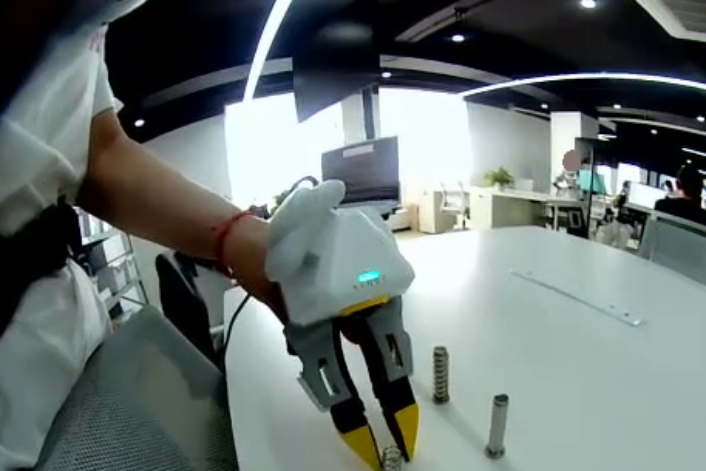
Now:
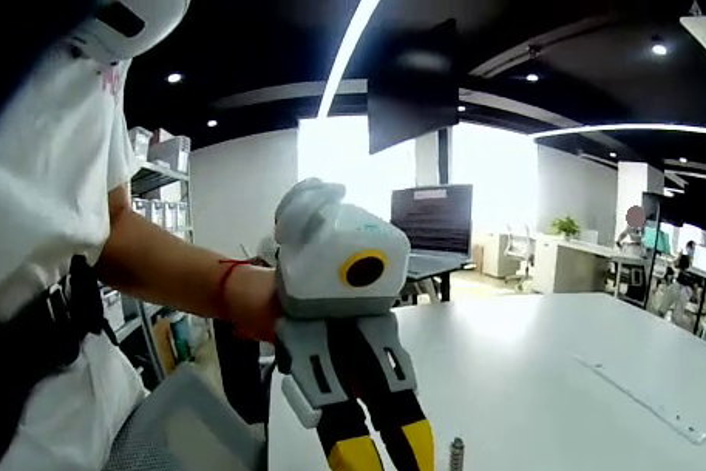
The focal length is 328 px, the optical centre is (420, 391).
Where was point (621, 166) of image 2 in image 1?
[554, 116]
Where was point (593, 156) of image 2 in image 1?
[525, 109]
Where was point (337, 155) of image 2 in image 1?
[267, 132]
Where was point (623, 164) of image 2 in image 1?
[555, 115]
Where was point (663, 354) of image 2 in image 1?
[597, 267]
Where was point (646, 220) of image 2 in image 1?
[581, 163]
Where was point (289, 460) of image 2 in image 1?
[249, 382]
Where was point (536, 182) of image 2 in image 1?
[467, 138]
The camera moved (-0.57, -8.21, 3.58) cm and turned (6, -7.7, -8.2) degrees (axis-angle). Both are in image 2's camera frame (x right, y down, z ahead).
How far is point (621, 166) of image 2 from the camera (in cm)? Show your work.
Match in image 1: (554, 116)
Lens distortion: too large to triangulate
Depth by eye ≈ 381.5 cm
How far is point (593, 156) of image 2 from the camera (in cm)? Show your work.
Match in image 1: (525, 109)
Lens distortion: too large to triangulate
Depth by eye ≈ 397.6 cm
